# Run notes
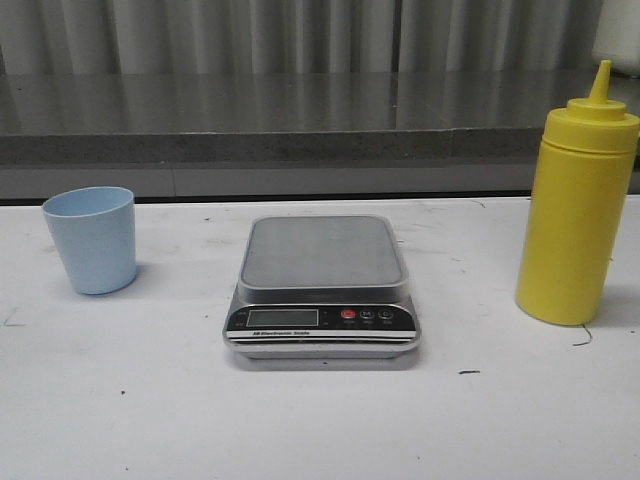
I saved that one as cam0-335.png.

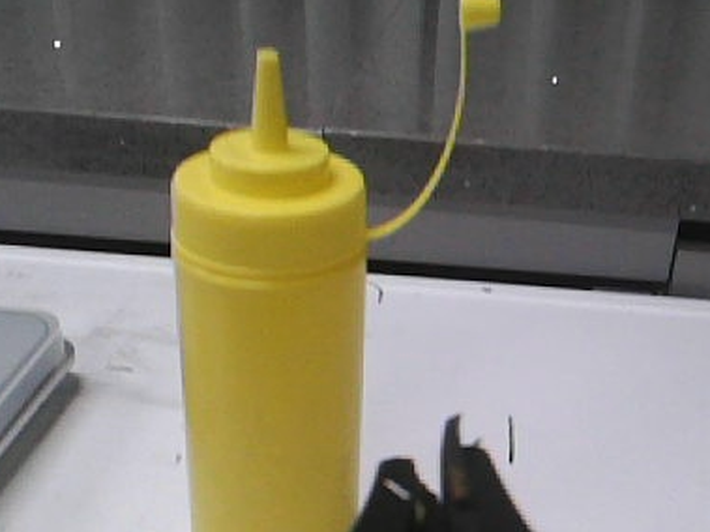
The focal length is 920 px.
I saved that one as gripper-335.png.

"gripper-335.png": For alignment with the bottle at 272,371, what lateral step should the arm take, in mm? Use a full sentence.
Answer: The off-center distance of the bottle at 272,371 from the gripper centerline is 51 millimeters left.
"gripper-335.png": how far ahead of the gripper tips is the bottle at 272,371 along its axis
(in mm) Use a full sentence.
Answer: Ignoring sideways offset, the bottle at 272,371 is ahead of the fingertips along the tool axis by 163 millimeters.
